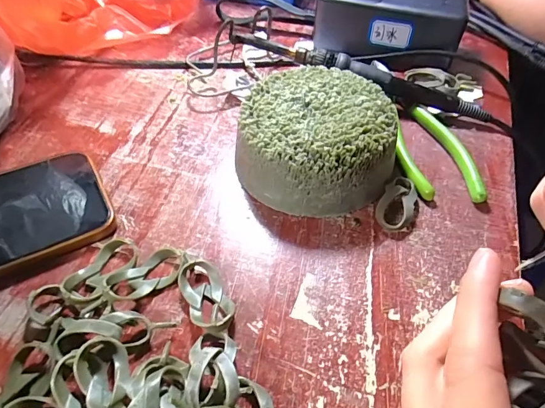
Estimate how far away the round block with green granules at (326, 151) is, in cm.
26.0
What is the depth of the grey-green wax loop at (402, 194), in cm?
25.4
